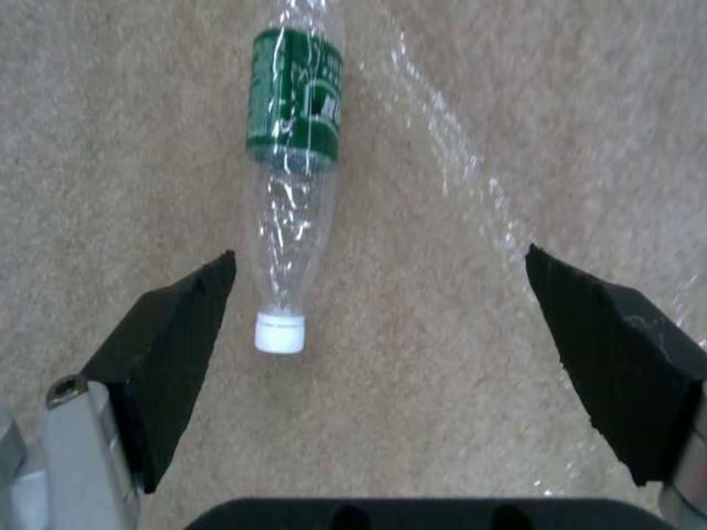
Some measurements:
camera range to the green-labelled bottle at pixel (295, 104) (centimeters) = 22
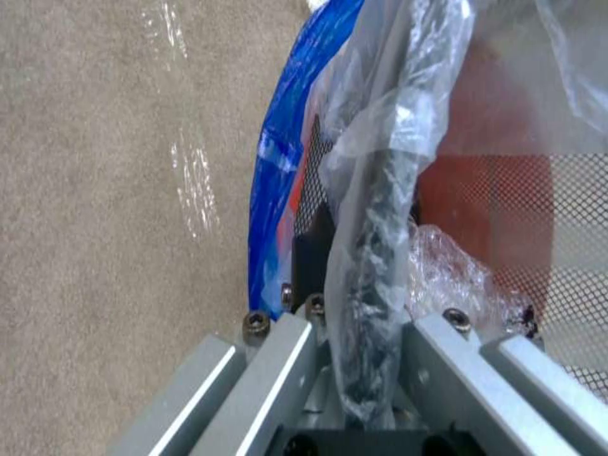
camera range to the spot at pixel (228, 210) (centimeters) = 39
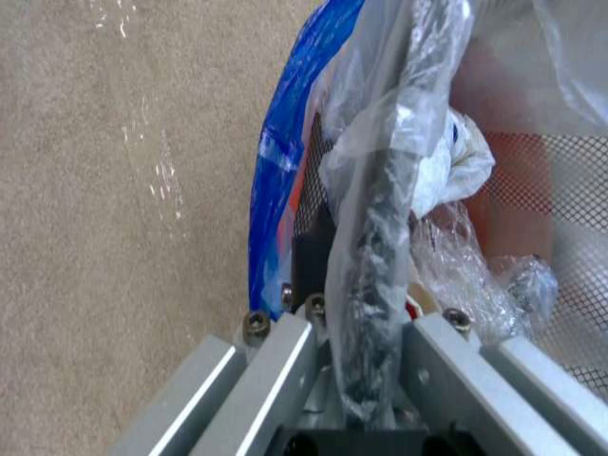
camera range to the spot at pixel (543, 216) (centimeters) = 21
